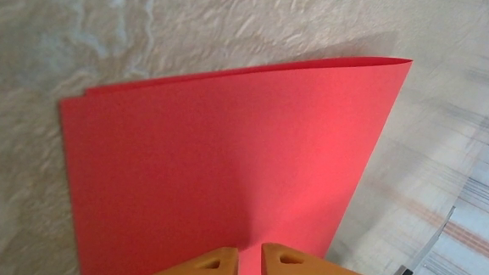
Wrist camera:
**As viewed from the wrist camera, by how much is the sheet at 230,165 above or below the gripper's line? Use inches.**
Shift 1.3in up to line up.

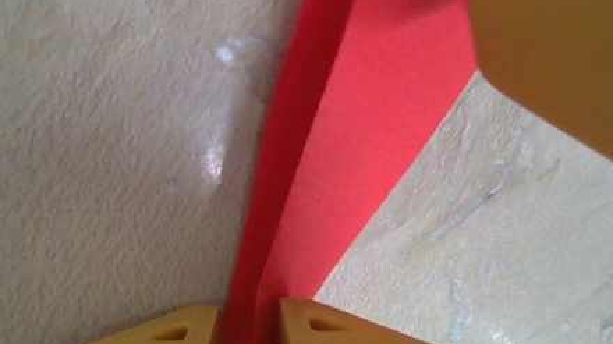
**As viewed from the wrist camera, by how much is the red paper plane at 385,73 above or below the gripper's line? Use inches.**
Shift 1.6in up to line up.

